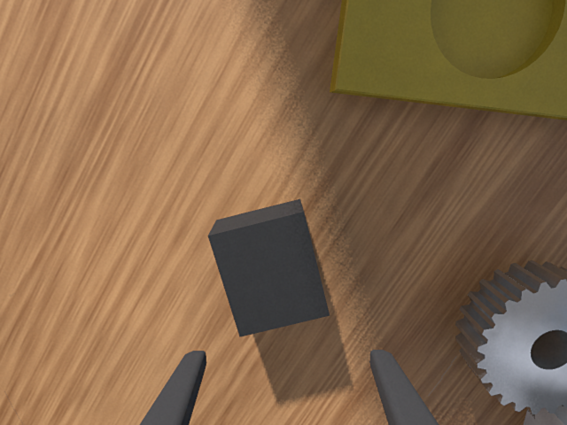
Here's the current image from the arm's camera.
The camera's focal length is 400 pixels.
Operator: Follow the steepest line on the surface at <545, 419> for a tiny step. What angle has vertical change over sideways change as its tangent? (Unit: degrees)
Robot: 90°
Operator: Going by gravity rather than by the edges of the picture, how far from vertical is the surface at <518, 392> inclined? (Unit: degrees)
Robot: 90°
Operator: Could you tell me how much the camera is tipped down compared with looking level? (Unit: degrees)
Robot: 76°
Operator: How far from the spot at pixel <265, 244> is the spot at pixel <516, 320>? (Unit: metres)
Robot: 0.087m
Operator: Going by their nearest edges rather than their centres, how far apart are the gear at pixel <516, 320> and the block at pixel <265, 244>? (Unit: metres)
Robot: 0.052m
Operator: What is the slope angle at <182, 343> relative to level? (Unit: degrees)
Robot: 0°
